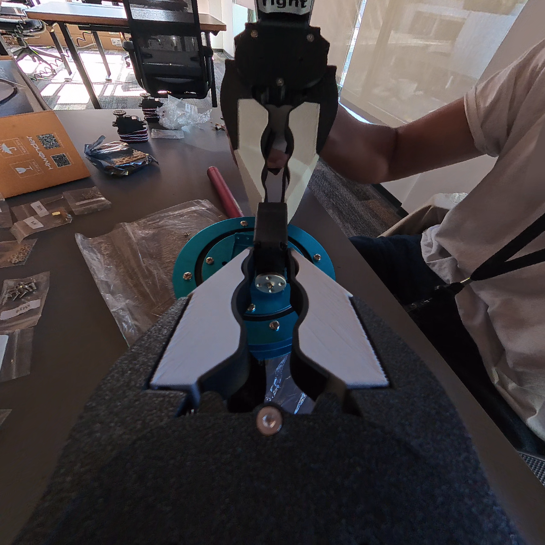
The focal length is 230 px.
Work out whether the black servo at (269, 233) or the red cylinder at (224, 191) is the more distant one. the red cylinder
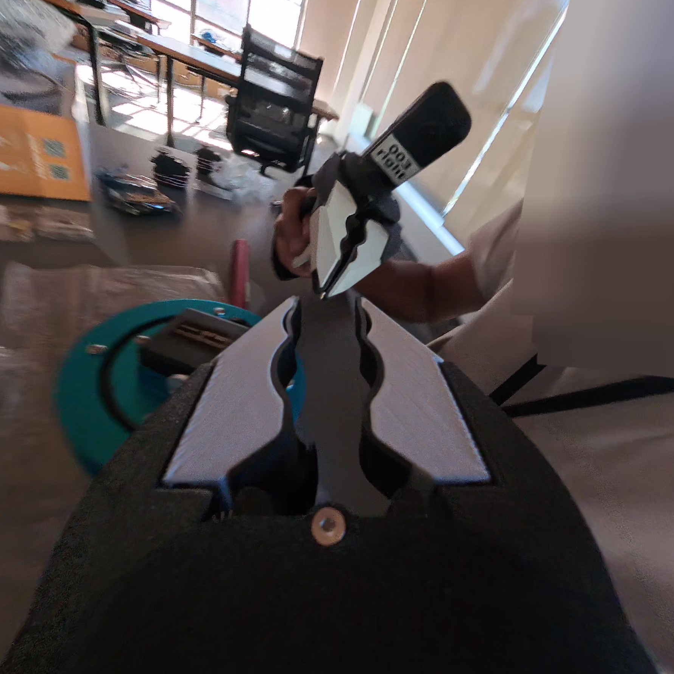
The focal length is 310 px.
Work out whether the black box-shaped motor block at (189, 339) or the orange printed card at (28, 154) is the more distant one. the orange printed card
